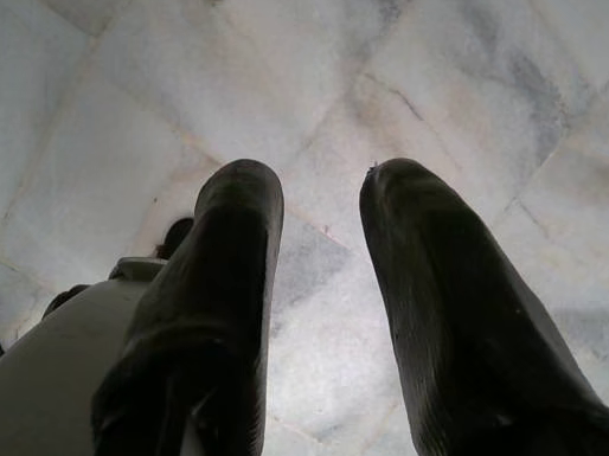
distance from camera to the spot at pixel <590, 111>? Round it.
Approx. 69 cm
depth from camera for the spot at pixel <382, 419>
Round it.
Approx. 70 cm
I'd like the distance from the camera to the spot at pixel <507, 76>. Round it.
Approx. 67 cm
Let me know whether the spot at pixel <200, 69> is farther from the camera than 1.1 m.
No
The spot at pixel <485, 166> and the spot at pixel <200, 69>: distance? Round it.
Approx. 41 cm
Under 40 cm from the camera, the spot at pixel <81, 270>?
No
